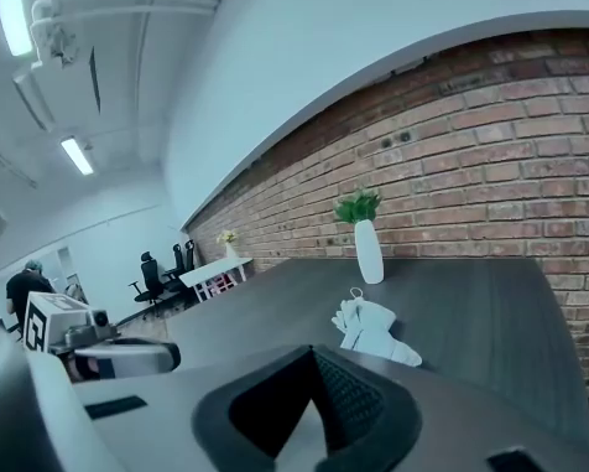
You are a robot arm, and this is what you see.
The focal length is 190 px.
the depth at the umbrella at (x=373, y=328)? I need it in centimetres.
27 centimetres
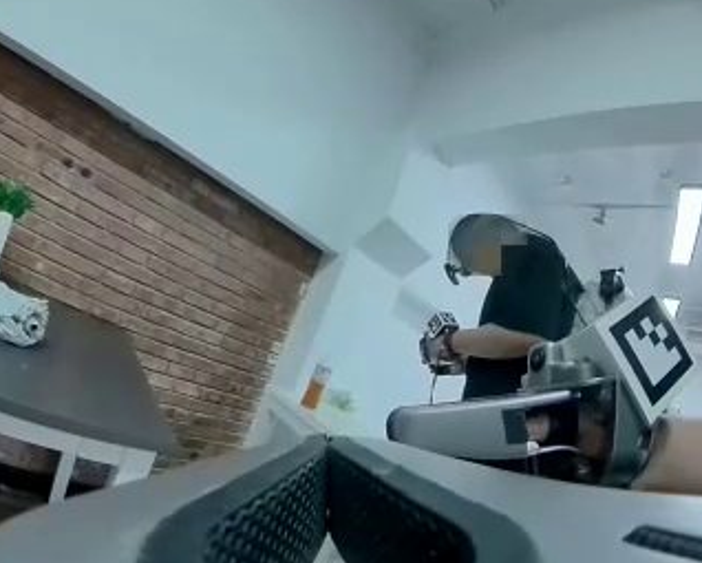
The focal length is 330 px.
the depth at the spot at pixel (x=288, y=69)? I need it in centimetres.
129 centimetres
